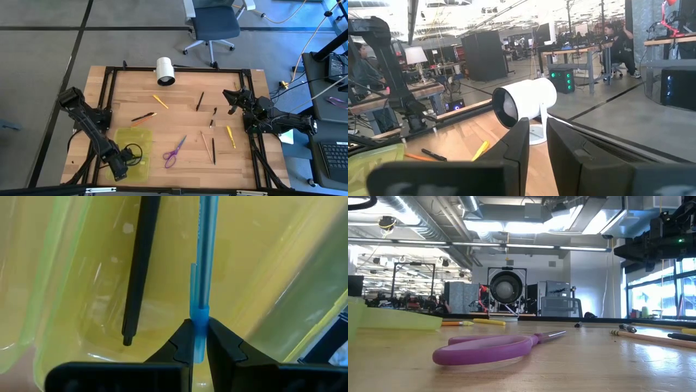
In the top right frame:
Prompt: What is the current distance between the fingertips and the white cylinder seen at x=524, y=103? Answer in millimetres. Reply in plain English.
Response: The distance from the fingertips to the white cylinder seen at x=524, y=103 is 309 millimetres.

